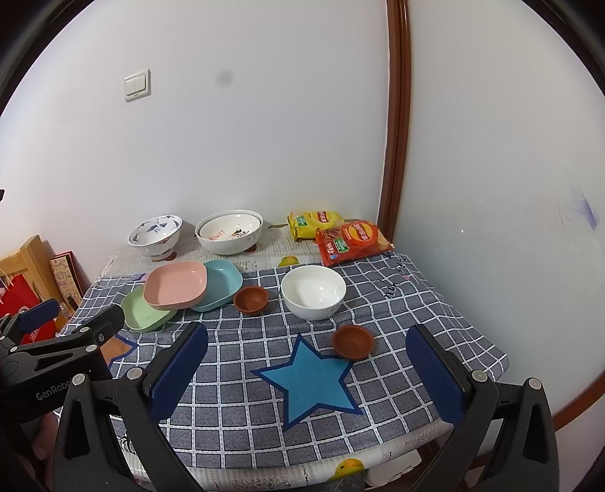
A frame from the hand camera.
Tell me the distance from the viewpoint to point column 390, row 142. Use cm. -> 68.5 cm.
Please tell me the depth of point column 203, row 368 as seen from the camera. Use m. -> 0.336 m.
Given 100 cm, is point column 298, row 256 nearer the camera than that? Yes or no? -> Yes.
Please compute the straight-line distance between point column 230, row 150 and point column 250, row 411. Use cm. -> 65.4 cm.
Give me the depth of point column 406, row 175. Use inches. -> 27.6 in.
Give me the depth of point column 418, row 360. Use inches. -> 3.7 in.
